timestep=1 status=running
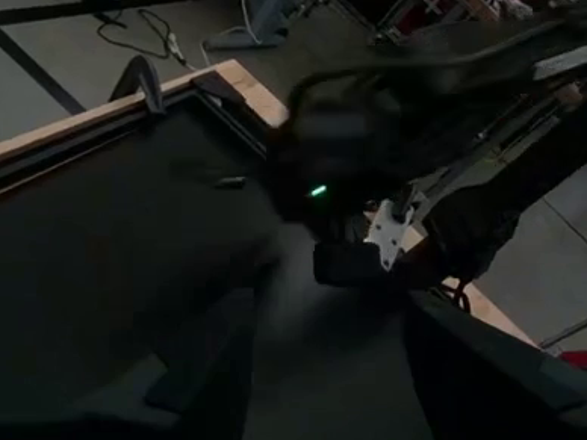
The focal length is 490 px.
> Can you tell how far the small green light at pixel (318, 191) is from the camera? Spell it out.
thirty-six centimetres
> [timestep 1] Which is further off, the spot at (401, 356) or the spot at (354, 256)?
the spot at (401, 356)
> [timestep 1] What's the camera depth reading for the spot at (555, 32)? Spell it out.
thirty-five centimetres
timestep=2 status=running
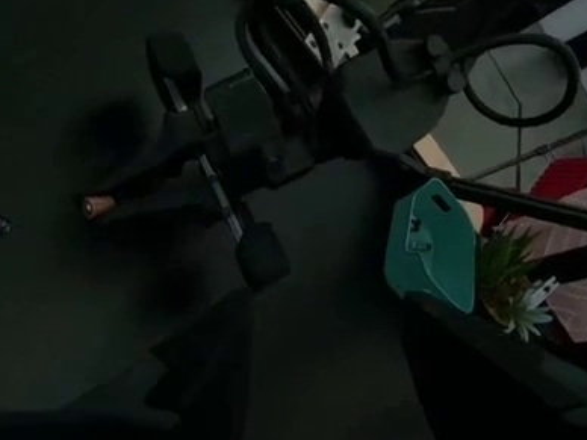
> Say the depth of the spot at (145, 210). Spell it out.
thirty-four centimetres
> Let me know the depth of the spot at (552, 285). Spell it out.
sixty-seven centimetres
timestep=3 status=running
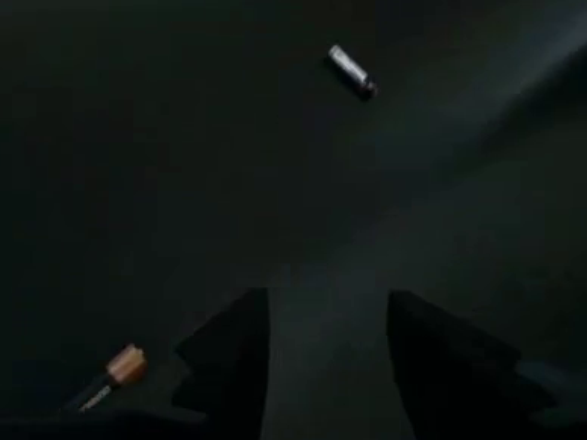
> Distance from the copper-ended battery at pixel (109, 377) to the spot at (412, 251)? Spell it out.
twenty-one centimetres
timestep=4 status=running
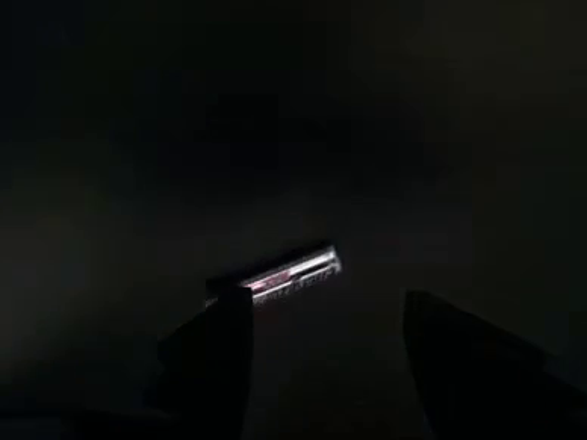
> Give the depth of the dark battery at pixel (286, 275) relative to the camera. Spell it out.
sixteen centimetres
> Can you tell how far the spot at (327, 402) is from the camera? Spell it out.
eighteen centimetres
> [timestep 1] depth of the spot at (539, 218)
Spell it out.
three hundred sixty-seven centimetres
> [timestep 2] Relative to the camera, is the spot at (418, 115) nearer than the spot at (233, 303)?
nope
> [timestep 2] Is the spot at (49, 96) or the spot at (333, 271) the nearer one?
the spot at (49, 96)
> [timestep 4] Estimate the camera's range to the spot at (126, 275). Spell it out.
sixteen centimetres
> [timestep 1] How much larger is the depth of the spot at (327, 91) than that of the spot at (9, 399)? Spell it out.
six centimetres
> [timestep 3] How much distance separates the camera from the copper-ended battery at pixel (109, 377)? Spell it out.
twenty-five centimetres
